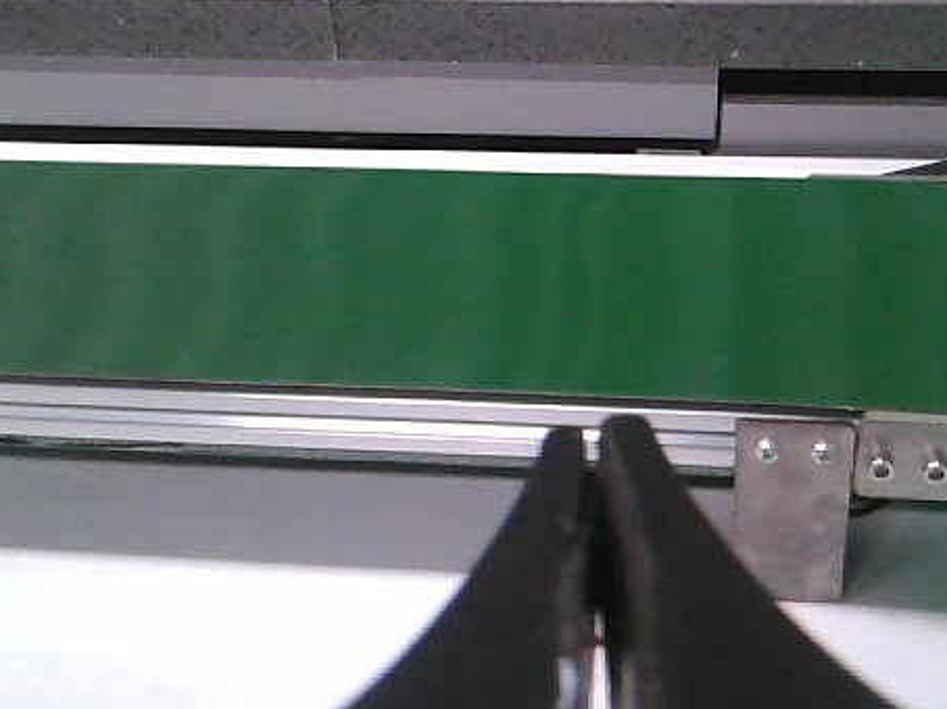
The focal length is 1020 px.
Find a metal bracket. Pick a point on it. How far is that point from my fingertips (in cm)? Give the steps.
Where the fingertips would meet: at (614, 501), depth ≈ 11.7 cm
Metal bracket: at (791, 463), depth ≈ 29.6 cm
Ahead = object depth − fingertip depth = 29.6 − 11.7 = 17.9 cm
Right of the fingertips ≈ 5.6 cm
Down from the fingertips ≈ 3.8 cm
Total distance = √(ahead² + right² + down²) = √(17.9² + 5.6² + 3.8²) = 19.1 cm
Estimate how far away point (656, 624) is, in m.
0.075
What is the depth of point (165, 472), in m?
0.377
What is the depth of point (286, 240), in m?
0.383
